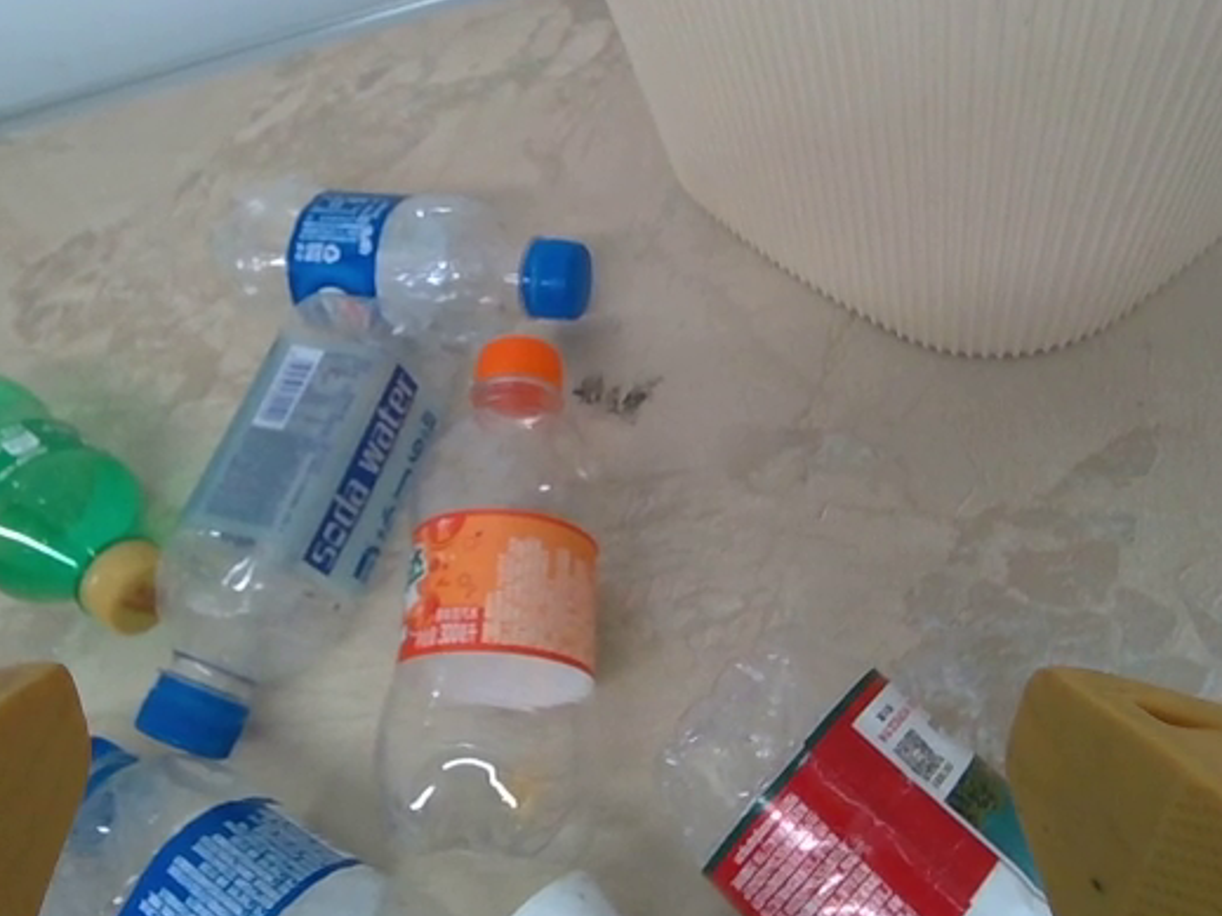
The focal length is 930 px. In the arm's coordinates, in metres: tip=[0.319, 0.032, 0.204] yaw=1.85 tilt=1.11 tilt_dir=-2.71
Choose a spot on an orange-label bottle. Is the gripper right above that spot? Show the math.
Orange-label bottle: at (500, 580)
Spot straight below the gripper: (733, 879)
Offset right in the picture ≈ -0.055 m
Offset up in the picture ≈ 0.075 m
Picture right, in the arm's axes = (cos(yaw), sin(yaw)) = (cos(1.85), sin(1.85)) = (-0.276, 0.961)
Picture up, in the arm's axes = (-sin(yaw), cos(yaw)) = (-0.961, -0.276)
Move = offset right × picture right + offset up × picture up = -0.055 × (-0.276, 0.961) + 0.075 × (-0.961, -0.276) = (-0.057, -0.074) m
Target = tip + move = (0.319, 0.032) + (-0.057, -0.074) = (0.262, -0.042) m
Length of the move = √((-0.057)² + (-0.074)²) = 0.093 m
Lined up (within 0.02 m)? 0.093 ≥ 0.02, so no
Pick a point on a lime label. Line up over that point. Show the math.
Lime label: at (22, 441)
Spot straight below the gripper: (733, 879)
Offset right in the picture ≈ -0.249 m
Offset up in the picture ≈ 0.154 m
Picture right, in the arm's axes = (cos(yaw), sin(yaw)) = (cos(1.85), sin(1.85)) = (-0.276, 0.961)
Picture up, in the arm's axes = (-sin(yaw), cos(yaw)) = (-0.961, -0.276)
Move = offset right × picture right + offset up × picture up = -0.249 × (-0.276, 0.961) + 0.154 × (-0.961, -0.276) = (-0.079, -0.282) m
Target = tip + move = (0.319, 0.032) + (-0.079, -0.282) = (0.240, -0.250) m
Length of the move = √((-0.079)² + (-0.282)²) = 0.293 m
Lined up before the move (within 0.02 m)? 0.293 ≥ 0.02, so no
